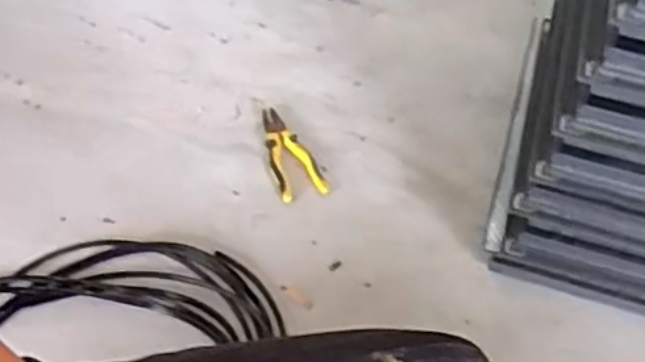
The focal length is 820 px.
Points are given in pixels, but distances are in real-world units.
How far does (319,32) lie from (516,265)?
582 mm

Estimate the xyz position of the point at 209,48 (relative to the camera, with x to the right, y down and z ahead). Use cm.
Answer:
(-19.5, -23.0, 144.2)

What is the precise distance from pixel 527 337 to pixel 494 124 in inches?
15.32

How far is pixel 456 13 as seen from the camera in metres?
1.538

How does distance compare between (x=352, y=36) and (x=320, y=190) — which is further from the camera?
(x=352, y=36)

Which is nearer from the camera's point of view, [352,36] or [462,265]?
[462,265]

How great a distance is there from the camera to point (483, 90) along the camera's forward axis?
137.1 centimetres

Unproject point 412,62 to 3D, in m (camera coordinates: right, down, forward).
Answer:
(0.156, -0.204, 1.434)

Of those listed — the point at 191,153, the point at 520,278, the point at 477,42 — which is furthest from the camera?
the point at 477,42

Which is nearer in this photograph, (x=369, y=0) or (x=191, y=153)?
(x=191, y=153)

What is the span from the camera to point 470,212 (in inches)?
48.60

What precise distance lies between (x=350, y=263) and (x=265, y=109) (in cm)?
32.5

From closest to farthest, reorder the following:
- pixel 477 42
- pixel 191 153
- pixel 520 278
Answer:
pixel 520 278, pixel 191 153, pixel 477 42

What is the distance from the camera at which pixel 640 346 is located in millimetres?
1073

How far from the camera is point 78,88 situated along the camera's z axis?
51.69 inches

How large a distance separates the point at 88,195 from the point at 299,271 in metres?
0.323

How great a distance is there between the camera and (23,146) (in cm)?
124.3

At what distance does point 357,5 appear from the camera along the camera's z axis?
5.020 feet

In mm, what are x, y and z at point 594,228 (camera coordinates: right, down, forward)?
(354, 62, 1060)

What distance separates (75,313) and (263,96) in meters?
0.494

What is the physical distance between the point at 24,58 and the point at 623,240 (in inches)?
37.68

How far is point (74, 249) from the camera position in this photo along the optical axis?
1127 millimetres

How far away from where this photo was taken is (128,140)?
4.147 feet
